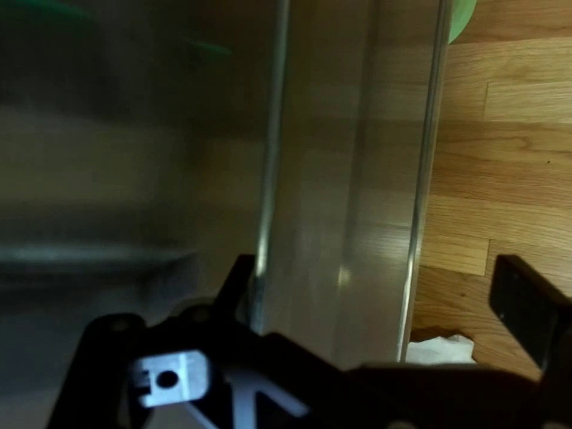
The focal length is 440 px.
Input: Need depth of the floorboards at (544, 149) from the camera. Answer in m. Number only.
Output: 0.661
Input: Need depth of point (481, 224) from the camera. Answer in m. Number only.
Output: 0.707
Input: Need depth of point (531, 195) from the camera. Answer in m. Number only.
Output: 0.672
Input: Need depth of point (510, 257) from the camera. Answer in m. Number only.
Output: 0.151
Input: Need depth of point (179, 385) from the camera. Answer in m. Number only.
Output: 0.114
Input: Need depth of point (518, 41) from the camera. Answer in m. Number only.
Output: 0.673
